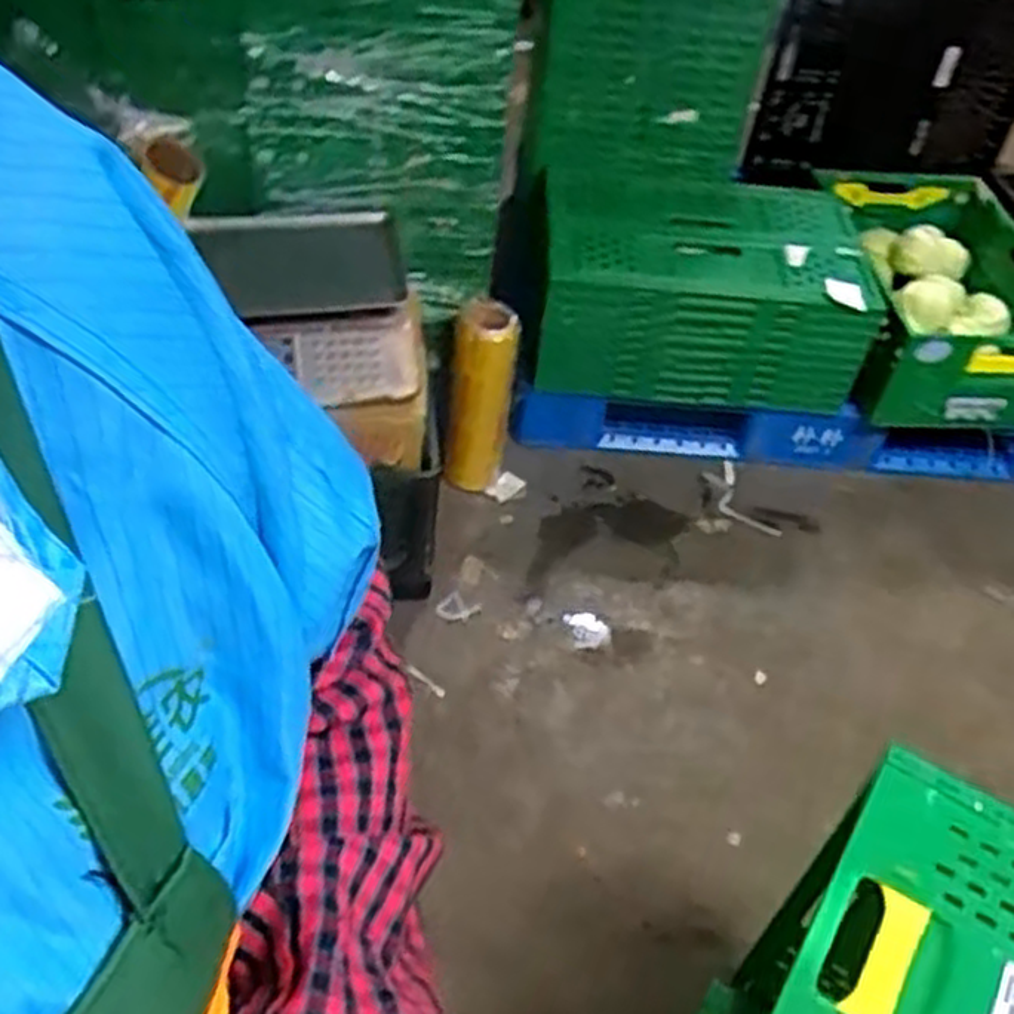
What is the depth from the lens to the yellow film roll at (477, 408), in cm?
188.9
